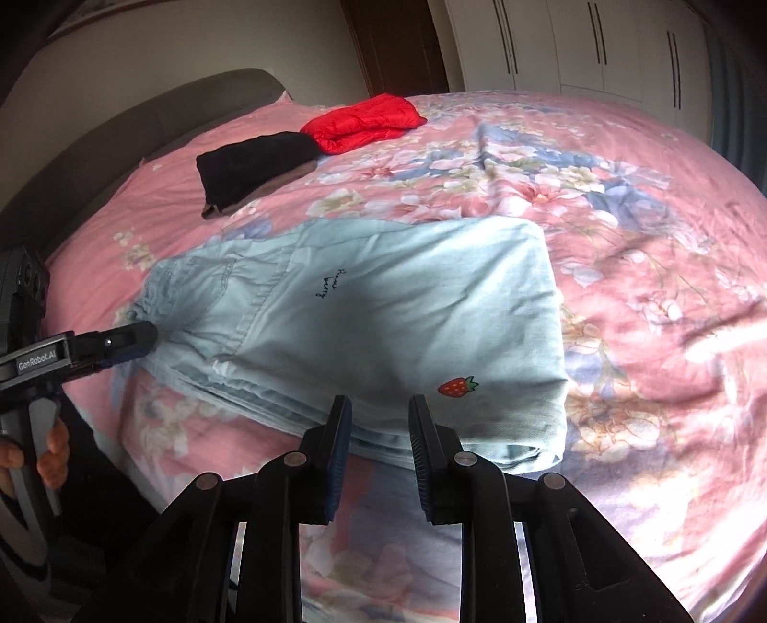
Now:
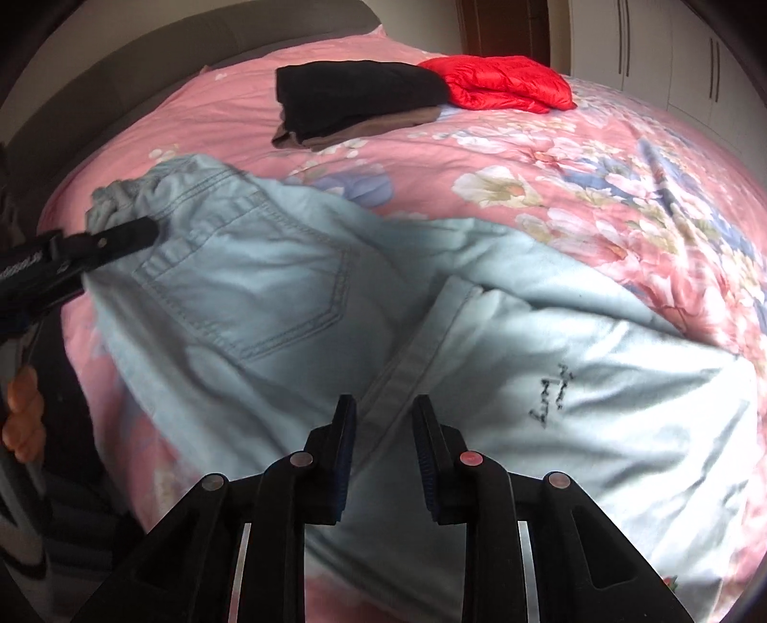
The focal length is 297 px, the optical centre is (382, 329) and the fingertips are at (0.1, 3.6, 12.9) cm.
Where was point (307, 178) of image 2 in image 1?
[224, 234]
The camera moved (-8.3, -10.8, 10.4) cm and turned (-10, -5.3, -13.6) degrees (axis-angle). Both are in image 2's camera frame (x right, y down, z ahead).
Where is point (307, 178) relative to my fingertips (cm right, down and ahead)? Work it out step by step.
In image 1: (224, 234)
Lens distortion: too large to triangulate
Depth by eye ≈ 28.5 cm
Right of the camera ≈ -8.2 cm
Down from the camera ≈ -16.4 cm
From the fingertips = (right, down, depth) − fingertips = (-8.2, -16.4, 28.5) − (0.1, 3.6, 12.9) = (-8.3, -20.0, 15.6) cm
If I closed now, would that point be between the fingertips? no
